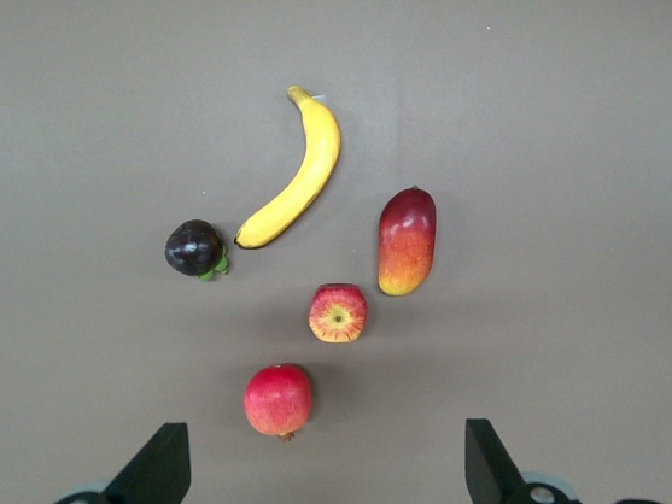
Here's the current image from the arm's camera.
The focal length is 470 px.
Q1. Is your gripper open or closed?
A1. Open

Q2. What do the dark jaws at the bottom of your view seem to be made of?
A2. Black plastic or rubber

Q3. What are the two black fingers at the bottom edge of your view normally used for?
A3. Gripping objects

Q4. depth from camera for the apple near (338, 312)
Answer in a sentence.
A4. The camera's distance to the apple near (338, 312) comes out to 502 mm.

